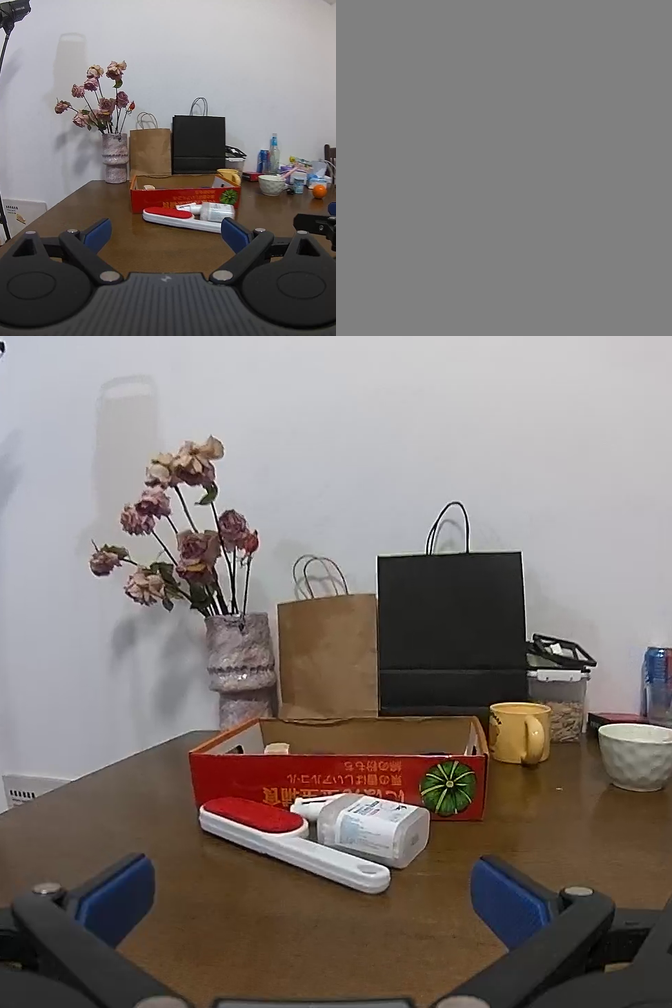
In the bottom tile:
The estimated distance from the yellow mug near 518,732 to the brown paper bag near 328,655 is 16in.
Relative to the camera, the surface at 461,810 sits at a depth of 20in.
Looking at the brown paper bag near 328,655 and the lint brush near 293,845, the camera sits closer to the lint brush.
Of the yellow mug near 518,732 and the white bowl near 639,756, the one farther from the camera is the yellow mug.
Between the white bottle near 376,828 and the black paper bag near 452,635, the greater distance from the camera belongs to the black paper bag.
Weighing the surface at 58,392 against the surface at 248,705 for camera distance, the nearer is the surface at 248,705.
